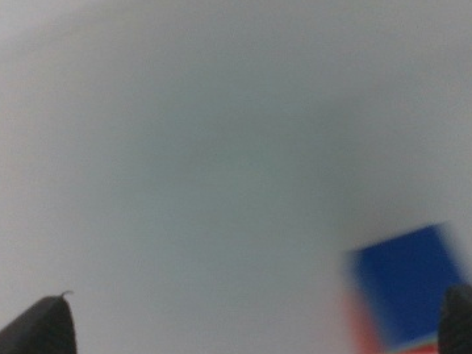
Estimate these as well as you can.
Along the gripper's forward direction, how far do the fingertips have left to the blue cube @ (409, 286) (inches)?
about 5.7 inches
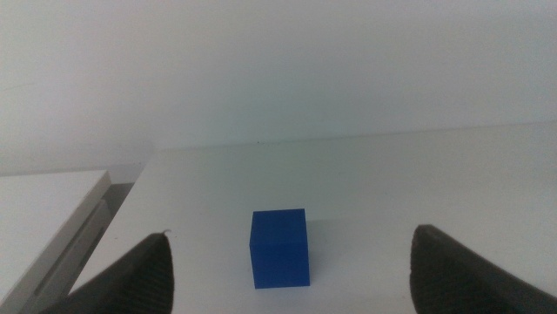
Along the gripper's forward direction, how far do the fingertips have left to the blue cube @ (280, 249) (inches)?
about 7.4 inches
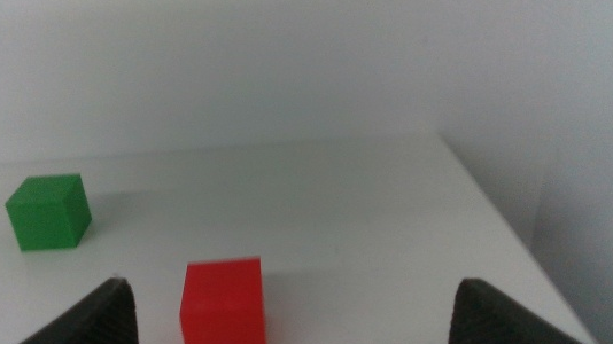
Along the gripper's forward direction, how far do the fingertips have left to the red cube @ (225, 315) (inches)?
about 6.2 inches
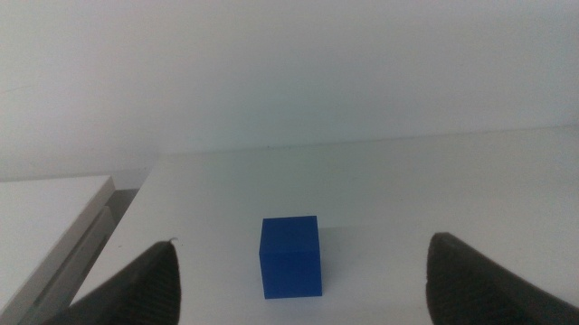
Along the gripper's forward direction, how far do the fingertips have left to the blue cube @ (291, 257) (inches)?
about 7.4 inches
